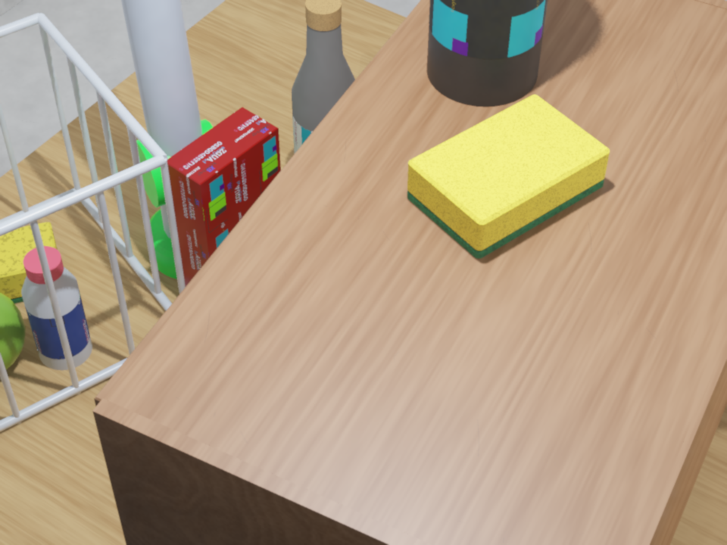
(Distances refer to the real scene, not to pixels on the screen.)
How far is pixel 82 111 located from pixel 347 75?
0.230 metres

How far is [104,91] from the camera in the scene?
3.360ft

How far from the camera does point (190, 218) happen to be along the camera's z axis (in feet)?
3.455

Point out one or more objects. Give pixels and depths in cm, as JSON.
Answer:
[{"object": "bottle", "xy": [45, 314], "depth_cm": 105.0}]

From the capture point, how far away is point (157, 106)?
1.053 metres

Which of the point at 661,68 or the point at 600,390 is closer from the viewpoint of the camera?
the point at 600,390

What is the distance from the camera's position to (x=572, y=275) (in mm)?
758

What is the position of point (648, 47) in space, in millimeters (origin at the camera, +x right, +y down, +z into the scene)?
(199, -157, 905)

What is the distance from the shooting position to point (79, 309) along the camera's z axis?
1.071 meters

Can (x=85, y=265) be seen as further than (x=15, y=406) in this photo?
Yes

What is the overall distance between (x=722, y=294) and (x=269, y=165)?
1.457ft

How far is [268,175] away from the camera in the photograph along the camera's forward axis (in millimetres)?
1080

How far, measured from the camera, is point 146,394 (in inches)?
27.46

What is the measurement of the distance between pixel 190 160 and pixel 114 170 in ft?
0.342

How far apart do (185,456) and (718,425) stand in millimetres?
546

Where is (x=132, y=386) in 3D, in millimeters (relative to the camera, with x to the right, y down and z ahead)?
(-125, 62, 701)

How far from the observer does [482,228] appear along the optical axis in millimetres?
747

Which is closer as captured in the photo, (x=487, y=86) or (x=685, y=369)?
(x=685, y=369)
